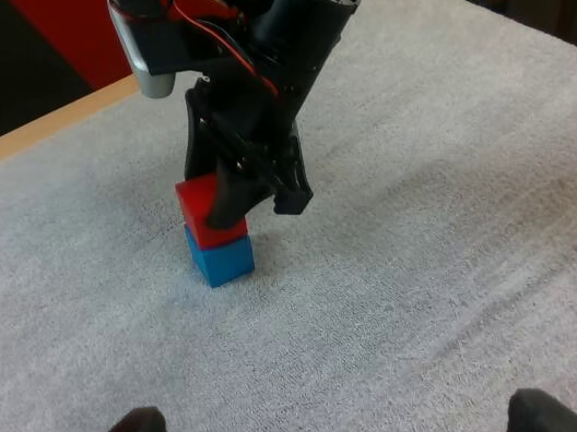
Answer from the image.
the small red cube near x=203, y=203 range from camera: 0.450 metres
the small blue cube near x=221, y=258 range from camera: 0.485 metres
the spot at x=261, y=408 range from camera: 0.431 metres
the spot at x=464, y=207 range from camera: 0.543 metres
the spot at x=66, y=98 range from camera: 1.007 metres
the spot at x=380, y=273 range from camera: 0.502 metres
